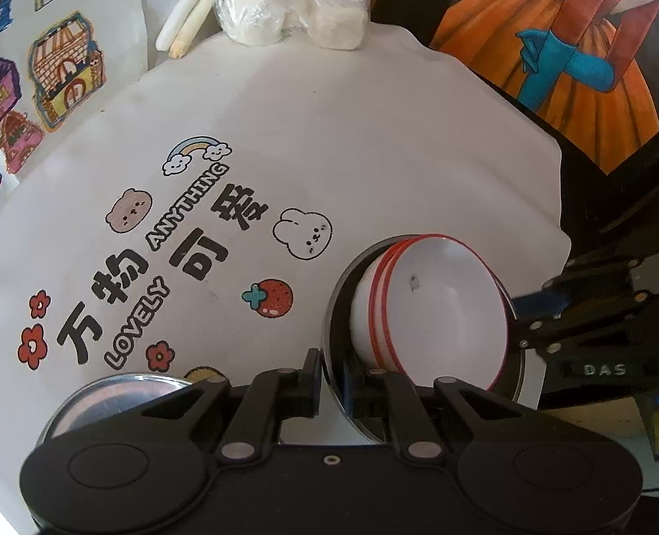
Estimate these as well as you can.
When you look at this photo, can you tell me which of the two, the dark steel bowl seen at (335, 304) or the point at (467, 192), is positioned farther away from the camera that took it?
The point at (467, 192).

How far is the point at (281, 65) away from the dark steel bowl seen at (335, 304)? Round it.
12 inches.

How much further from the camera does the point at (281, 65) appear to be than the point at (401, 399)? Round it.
9 inches.

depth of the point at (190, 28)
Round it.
10 inches.

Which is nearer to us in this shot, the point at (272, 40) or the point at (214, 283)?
The point at (214, 283).

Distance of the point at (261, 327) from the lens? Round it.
7 inches.

